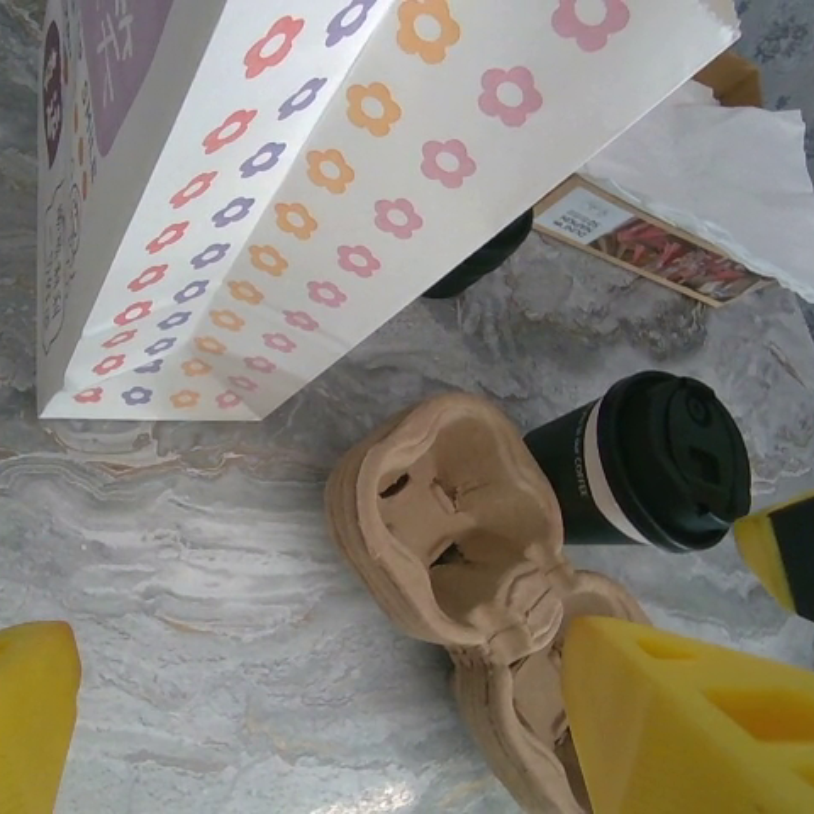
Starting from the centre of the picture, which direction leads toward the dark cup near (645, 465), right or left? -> Right
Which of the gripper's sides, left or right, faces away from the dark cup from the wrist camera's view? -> Left
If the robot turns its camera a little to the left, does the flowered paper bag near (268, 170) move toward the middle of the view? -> Yes
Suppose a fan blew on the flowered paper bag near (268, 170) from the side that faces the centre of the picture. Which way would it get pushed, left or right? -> Left
